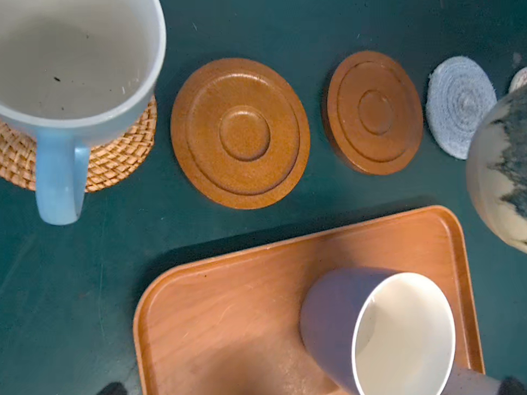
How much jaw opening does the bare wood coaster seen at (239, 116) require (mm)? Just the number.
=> 104
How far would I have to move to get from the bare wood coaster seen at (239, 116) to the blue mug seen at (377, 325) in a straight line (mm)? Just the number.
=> 194
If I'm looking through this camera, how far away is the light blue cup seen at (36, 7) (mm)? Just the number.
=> 176
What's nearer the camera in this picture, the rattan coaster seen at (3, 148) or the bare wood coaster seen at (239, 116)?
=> rattan coaster
